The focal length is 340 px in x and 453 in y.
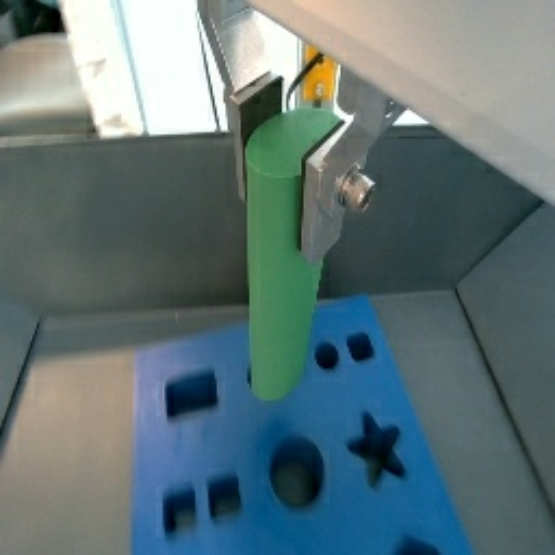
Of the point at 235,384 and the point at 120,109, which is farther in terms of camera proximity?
the point at 120,109

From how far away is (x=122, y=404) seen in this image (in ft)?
1.093

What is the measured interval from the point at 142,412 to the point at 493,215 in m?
0.393

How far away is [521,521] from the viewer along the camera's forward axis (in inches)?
11.38

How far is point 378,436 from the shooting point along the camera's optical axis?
0.282 meters

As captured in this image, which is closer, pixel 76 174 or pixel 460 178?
pixel 76 174

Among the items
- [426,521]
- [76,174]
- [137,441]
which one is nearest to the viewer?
[426,521]

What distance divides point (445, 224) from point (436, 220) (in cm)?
1.2

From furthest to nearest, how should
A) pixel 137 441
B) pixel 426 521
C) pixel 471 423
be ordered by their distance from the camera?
1. pixel 471 423
2. pixel 137 441
3. pixel 426 521

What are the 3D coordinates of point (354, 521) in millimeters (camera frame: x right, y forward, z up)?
(60, 241, -132)

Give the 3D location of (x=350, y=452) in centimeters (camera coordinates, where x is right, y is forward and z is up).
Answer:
(6.2, 26.6, -10.3)

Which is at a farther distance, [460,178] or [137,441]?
[460,178]

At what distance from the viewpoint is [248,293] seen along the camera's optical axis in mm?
390

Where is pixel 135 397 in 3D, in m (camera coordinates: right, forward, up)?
(-0.114, 0.284, -0.076)

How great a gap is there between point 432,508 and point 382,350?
10.3 centimetres

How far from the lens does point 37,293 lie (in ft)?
1.191

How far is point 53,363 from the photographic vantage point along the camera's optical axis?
354mm

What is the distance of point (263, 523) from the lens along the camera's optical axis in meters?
0.239

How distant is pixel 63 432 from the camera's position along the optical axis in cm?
31.8

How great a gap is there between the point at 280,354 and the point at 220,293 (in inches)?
8.07

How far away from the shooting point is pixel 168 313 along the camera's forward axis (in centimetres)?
38.9

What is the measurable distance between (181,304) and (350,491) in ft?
0.765

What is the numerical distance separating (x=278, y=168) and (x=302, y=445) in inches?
8.19
